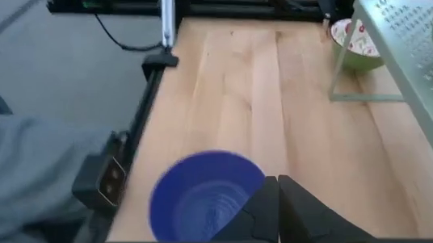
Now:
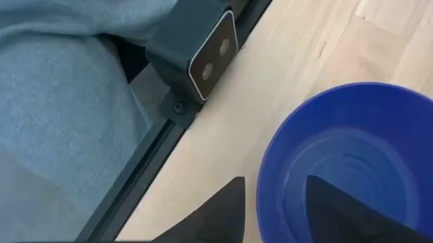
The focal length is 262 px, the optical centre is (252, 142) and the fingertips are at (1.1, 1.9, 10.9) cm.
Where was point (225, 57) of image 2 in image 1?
[118, 179]
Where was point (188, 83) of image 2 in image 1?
[100, 198]
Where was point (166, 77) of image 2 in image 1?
[88, 202]
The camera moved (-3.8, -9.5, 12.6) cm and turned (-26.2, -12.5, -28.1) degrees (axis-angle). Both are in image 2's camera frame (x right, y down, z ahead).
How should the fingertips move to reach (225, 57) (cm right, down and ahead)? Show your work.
Match in image 1: (118, 179)
Lens distortion: small
Without the rotation = (118, 179) rotated by (26.2, 12.5, 28.1) degrees = (202, 6)
Disparity in y = 6 − 57 = -51 px
Pixels from centre = 6 − 142 = -136 px
Depth = (focal length × move down − pixels from centre × move ahead) ÷ disparity = (262 × (-9.5) − (-136) × 12.6) ÷ (-51) = (-2489 − (-1713.6)) ÷ (-51) = -775.4 ÷ (-51) = 15.2 cm
Right of the camera = (x − centre x) × depth ÷ focal length = (225 − 252) × 15.2 ÷ 262 = -1.6 cm
Down from the camera = (y − centre y) × depth ÷ focal length = (57 − 142) × 15.2 ÷ 262 = -4.9 cm
From the fingertips = (right, down, depth) − fingertips = (-1.6, -4.9, 15.2) − (1.1, 1.9, 10.9) = (-2.7, -6.8, 4.3) cm
Would the fingertips close on that exact spot? no
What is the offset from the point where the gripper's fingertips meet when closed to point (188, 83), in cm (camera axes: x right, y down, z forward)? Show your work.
Match in image 1: (100, 198)
Lens distortion: small
Without the rotation = (100, 198) rotated by (26.2, 12.5, 28.1) degrees = (181, 17)
Disparity in y = 17 − 83 = -66 px
Pixels from centre = 17 − 142 = -125 px
Depth = (focal length × move down − pixels from centre × move ahead) ÷ disparity = (262 × (-9.5) − (-125) × 12.6) ÷ (-66) = (-2489 − (-1575)) ÷ (-66) = -914 ÷ (-66) = 13.8 cm
Right of the camera = (x − centre x) × depth ÷ focal length = (188 − 252) × 13.8 ÷ 262 = -3.4 cm
Down from the camera = (y − centre y) × depth ÷ focal length = (83 − 142) × 13.8 ÷ 262 = -3.1 cm
From the fingertips = (right, down, depth) − fingertips = (-3.4, -3.1, 13.8) − (1.1, 1.9, 10.9) = (-4.5, -5.0, 2.9) cm
Would the fingertips close on that exact spot? no
